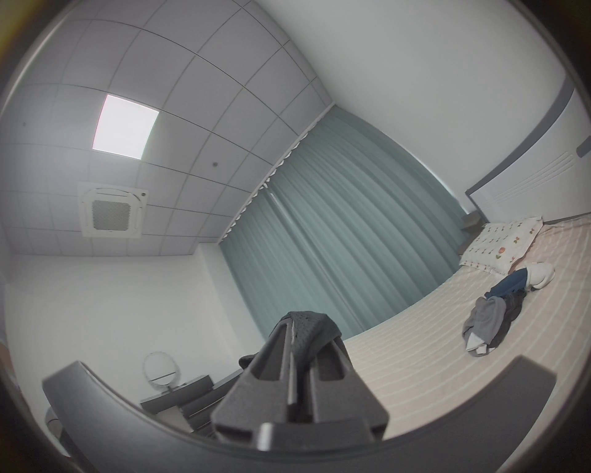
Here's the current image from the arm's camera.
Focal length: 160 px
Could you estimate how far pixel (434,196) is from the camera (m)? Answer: approx. 1.33 m
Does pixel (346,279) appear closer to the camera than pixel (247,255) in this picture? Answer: yes
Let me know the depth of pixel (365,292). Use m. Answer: approx. 1.69 m
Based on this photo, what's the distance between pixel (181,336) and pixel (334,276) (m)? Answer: approx. 2.48 m
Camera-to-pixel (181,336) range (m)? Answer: approx. 1.88 m
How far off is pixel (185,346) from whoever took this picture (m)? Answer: approx. 1.83 m
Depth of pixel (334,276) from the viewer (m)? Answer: approx. 1.90 m
